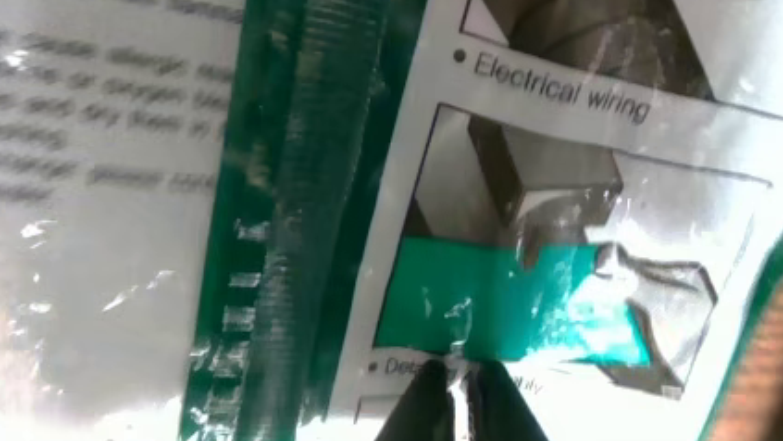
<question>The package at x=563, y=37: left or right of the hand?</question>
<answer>right</answer>
